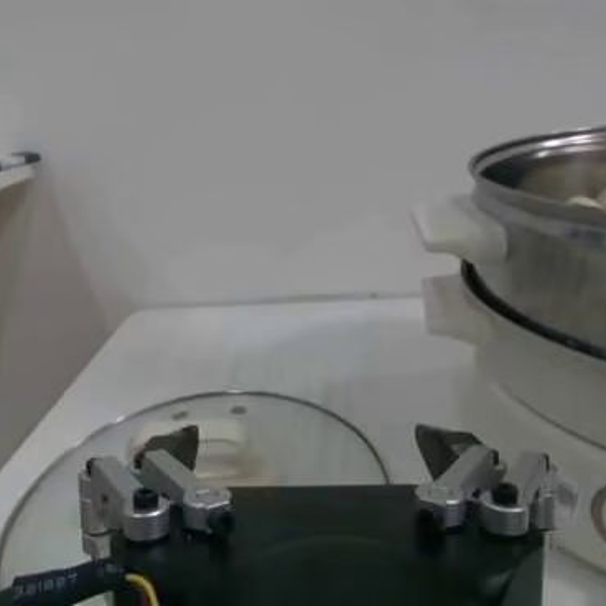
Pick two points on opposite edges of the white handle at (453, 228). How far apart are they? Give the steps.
Actual span: about 5.0 cm
Opposite edges: (417, 228), (503, 228)
Span in pixels = 503 - 417 = 86 px
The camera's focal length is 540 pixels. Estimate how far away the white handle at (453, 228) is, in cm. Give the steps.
Distance = focal length * actual span / span in pixels = 540 * 5.0 / 86 = 31.4 cm
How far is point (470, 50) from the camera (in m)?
0.578
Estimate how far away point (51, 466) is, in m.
0.453
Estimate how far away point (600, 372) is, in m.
0.264
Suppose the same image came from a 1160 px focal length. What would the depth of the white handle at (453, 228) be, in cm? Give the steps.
Distance = focal length * actual span / span in pixels = 1160 * 5.0 / 86 = 67.4 cm
